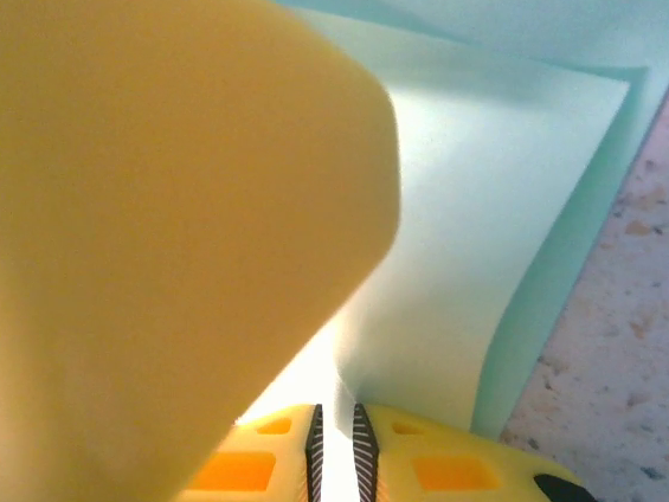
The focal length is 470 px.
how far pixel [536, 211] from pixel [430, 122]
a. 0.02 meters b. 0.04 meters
a. 0.02 meters
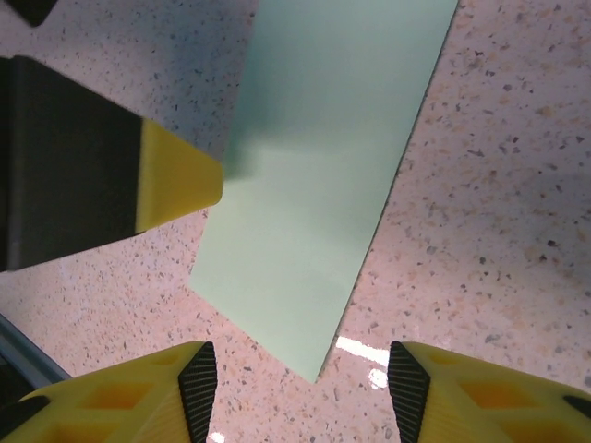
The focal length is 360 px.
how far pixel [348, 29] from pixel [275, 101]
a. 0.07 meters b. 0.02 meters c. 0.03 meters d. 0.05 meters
d. 0.05 meters
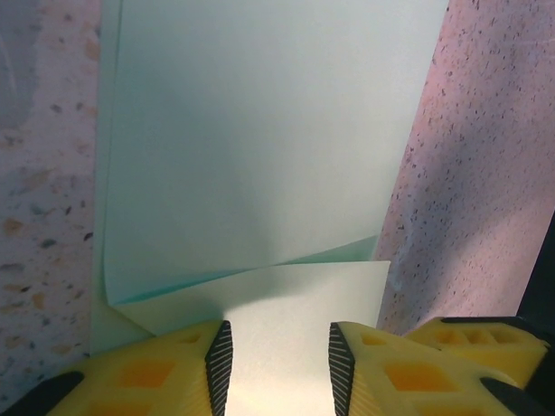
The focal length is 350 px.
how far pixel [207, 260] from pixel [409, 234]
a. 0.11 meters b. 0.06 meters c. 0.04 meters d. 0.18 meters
a. 0.11 meters
